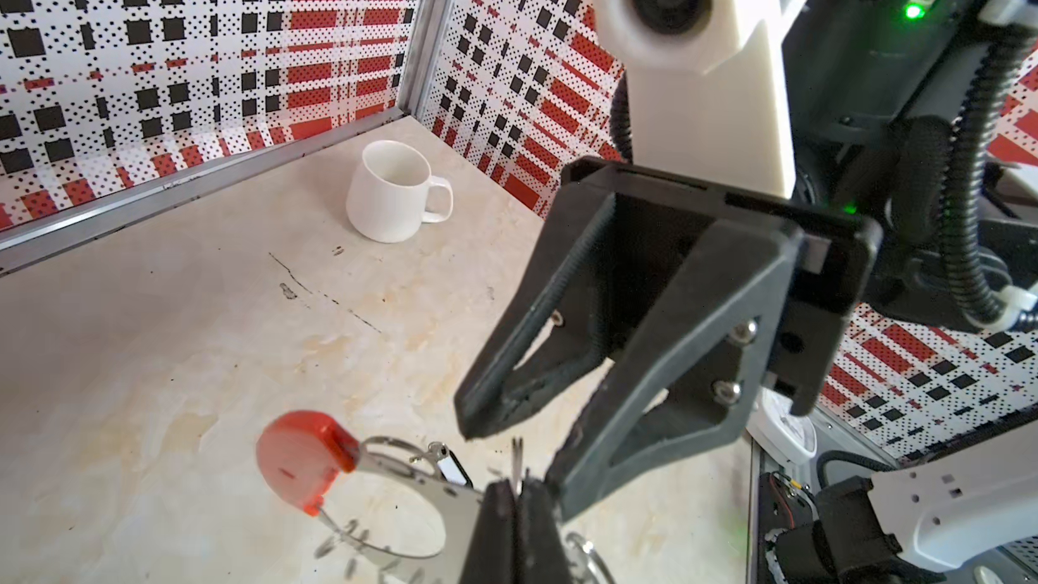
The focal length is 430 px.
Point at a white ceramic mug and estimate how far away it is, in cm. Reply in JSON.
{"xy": [398, 193], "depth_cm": 48.4}
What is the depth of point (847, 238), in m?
0.115
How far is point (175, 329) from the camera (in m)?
0.374
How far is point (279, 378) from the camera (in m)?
0.385
